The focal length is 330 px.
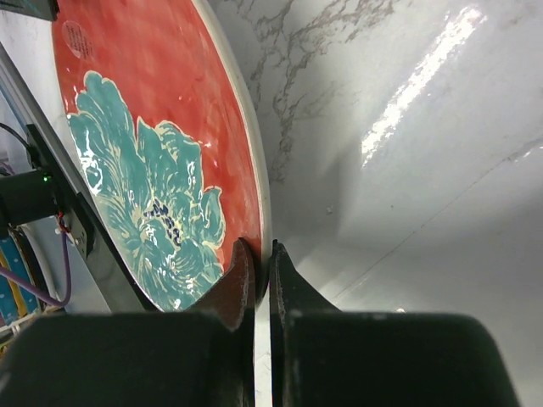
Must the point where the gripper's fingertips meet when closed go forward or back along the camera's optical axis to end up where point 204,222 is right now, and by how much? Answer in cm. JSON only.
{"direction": "forward", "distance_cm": 3.3}

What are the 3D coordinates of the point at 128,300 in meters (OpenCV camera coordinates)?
(-0.161, 0.110, 0.376)

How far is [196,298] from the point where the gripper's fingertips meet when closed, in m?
0.081

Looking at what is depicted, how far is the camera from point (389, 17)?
0.096 meters

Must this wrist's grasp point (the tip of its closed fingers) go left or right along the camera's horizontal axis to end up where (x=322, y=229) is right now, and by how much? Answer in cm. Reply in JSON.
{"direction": "right", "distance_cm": 2.4}

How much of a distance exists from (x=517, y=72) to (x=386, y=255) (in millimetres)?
68

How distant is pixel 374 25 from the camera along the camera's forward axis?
0.100 m

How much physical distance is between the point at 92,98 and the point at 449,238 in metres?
0.234

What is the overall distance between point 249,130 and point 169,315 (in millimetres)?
78

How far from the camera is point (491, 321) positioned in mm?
102

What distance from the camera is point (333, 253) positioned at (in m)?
0.140

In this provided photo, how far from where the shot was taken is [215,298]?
0.086 metres

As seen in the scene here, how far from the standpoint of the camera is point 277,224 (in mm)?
160

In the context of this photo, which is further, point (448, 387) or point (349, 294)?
point (349, 294)

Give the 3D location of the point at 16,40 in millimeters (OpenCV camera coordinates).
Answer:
(-300, -194, 389)

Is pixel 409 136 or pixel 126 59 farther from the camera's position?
pixel 126 59

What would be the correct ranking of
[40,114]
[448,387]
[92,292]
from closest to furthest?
[448,387] < [40,114] < [92,292]

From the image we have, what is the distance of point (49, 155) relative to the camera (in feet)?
1.403

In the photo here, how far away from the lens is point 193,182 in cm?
17.8

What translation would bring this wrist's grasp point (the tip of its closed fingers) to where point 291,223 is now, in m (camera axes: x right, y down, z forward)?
(0.012, -0.012, 0.004)

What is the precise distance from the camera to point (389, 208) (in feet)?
0.378

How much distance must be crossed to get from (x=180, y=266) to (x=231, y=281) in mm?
126

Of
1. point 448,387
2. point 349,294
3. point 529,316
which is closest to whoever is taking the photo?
point 448,387

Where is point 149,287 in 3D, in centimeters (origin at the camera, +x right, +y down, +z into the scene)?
(-8.7, 6.1, 24.0)

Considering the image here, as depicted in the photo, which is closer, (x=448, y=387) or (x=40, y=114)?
(x=448, y=387)

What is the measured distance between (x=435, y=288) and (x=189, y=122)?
128 millimetres

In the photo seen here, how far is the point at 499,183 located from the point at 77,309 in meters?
0.736
